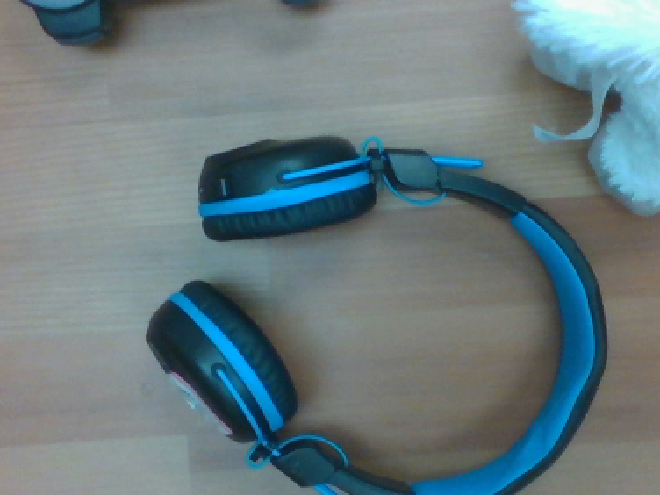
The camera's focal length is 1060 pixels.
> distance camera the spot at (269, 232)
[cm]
37.0 cm
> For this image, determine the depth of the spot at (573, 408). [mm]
392 mm
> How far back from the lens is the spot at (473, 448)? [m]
0.414 m
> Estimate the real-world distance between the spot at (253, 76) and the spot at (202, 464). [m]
0.153 m
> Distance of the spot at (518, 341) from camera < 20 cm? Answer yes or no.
No
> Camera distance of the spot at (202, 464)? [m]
0.416 m
